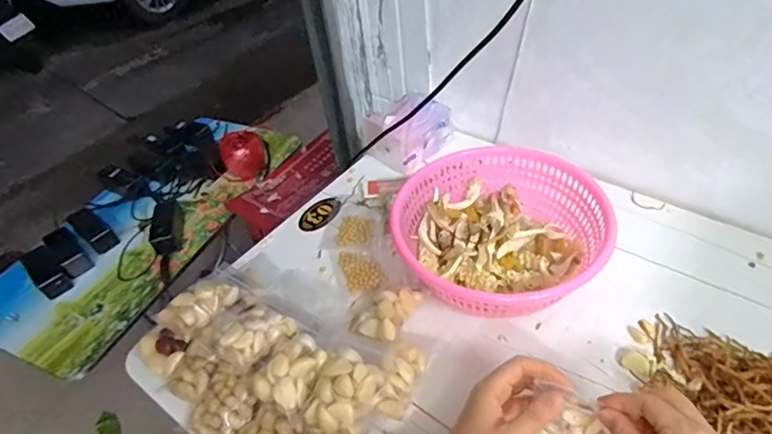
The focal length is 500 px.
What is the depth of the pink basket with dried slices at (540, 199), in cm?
60.6
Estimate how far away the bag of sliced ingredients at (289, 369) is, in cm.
50.5
